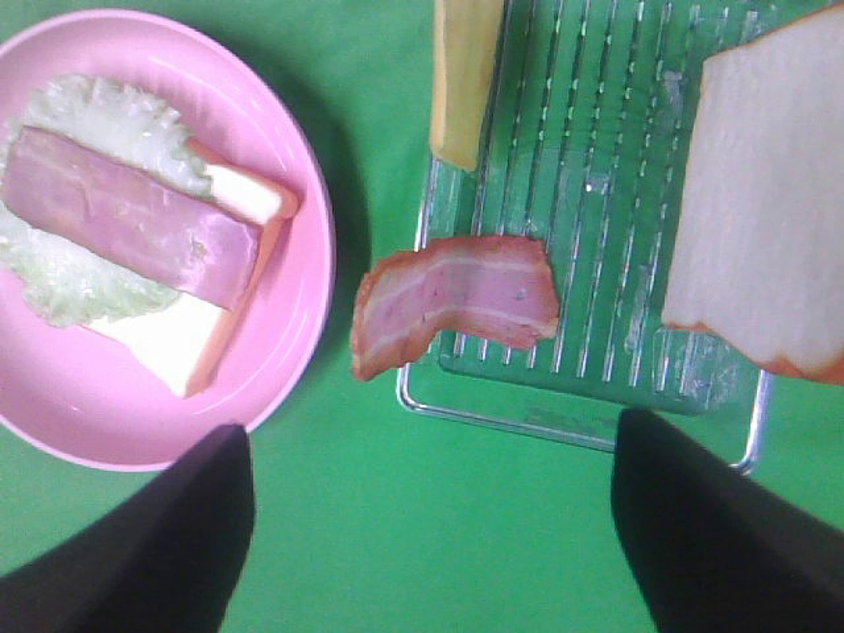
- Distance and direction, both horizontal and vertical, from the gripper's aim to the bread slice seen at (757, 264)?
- Right: 0.102 m, up: 0.010 m.
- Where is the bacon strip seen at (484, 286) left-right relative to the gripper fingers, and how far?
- Right: 0.031 m.
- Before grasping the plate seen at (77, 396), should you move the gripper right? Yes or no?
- No.
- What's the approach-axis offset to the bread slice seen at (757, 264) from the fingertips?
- 0.085 m.
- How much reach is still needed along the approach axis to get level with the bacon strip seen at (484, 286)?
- 0.169 m.
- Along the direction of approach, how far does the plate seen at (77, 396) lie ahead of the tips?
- 0.196 m.
